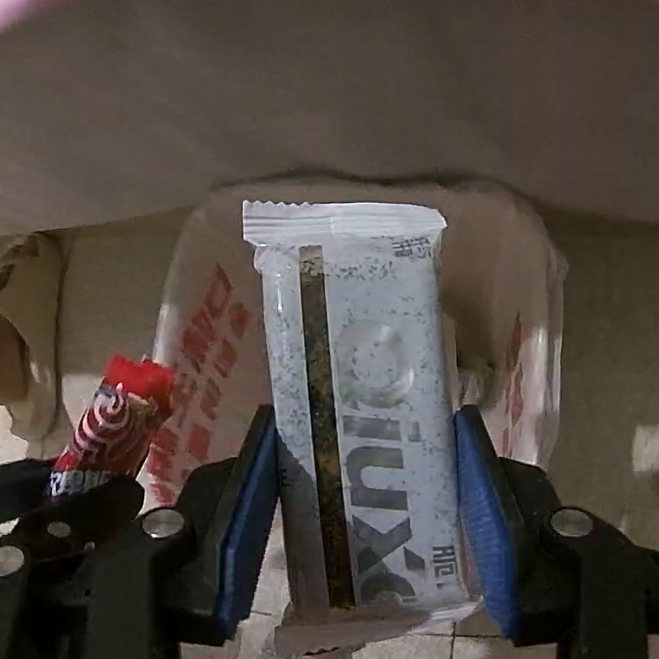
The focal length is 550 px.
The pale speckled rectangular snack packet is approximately 39 mm in width.
